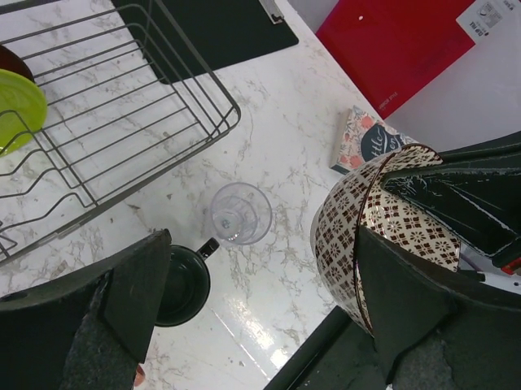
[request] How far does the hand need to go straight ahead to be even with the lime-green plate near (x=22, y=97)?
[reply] 0.234 metres
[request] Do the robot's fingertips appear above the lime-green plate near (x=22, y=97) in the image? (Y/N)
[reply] N
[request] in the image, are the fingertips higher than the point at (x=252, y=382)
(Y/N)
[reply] Y
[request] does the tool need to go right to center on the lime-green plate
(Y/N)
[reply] N
